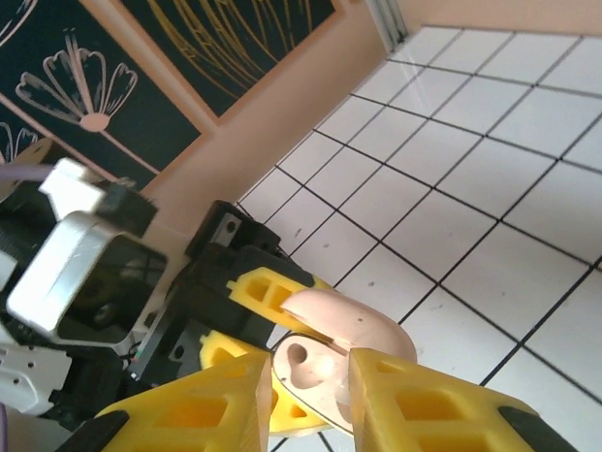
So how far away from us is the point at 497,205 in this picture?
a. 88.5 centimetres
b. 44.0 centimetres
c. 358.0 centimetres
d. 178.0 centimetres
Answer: b.
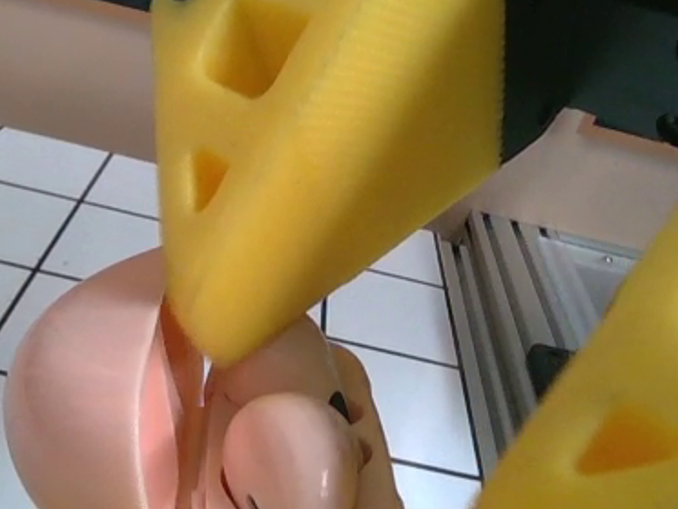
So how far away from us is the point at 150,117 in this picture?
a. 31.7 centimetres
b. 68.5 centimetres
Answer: b.
